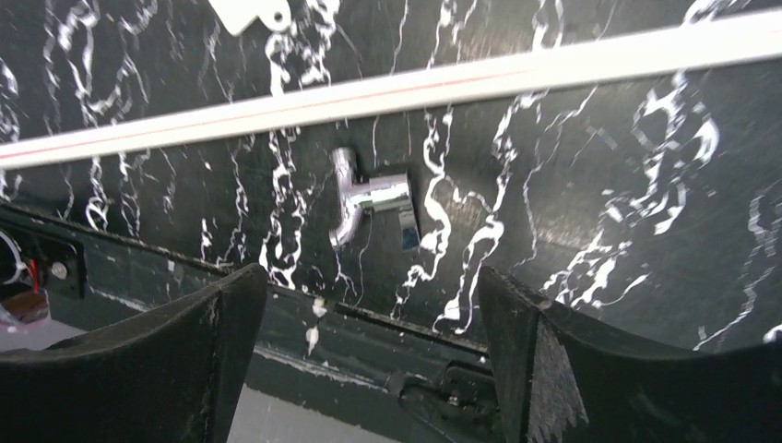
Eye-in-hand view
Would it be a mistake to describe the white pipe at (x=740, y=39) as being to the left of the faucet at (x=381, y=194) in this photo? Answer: yes
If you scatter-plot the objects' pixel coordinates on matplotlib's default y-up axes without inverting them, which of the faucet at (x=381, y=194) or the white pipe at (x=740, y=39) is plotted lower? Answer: the white pipe
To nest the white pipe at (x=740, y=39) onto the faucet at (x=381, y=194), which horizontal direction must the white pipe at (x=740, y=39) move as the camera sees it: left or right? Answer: left
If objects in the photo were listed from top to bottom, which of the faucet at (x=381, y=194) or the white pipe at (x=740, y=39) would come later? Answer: the faucet
